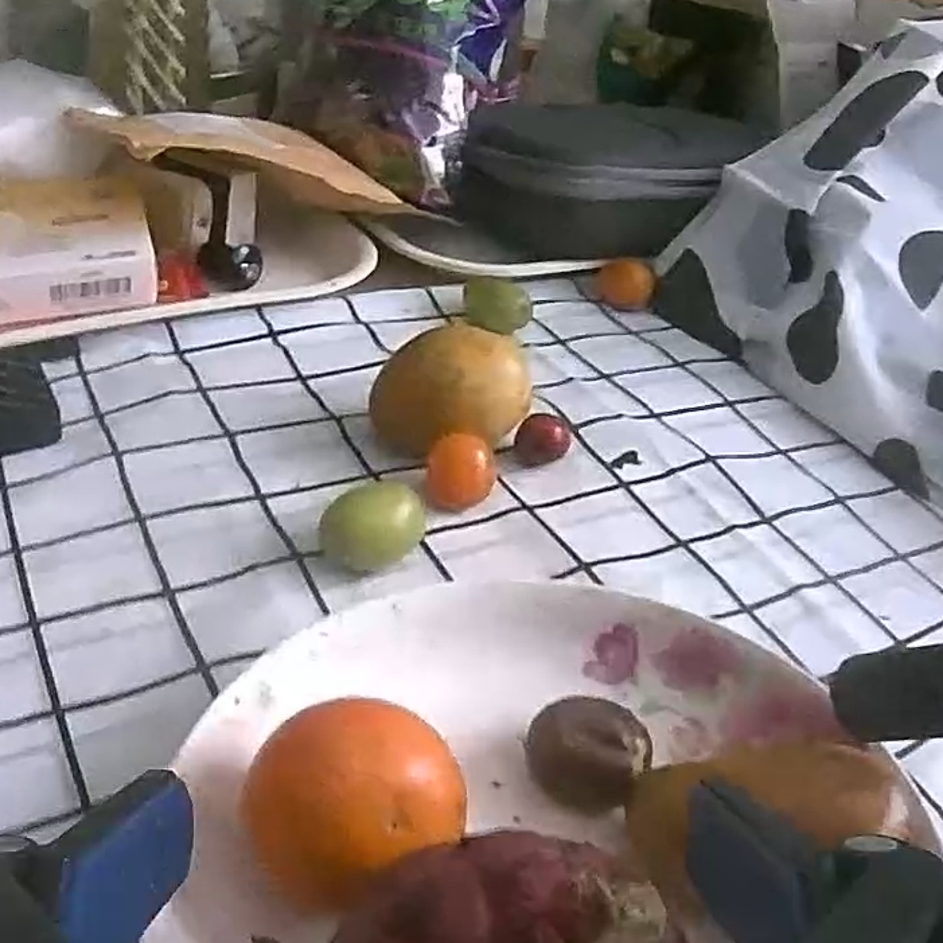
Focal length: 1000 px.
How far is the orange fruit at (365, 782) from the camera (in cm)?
22.6
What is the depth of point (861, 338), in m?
0.450
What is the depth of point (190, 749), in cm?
23.4
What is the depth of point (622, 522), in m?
0.382
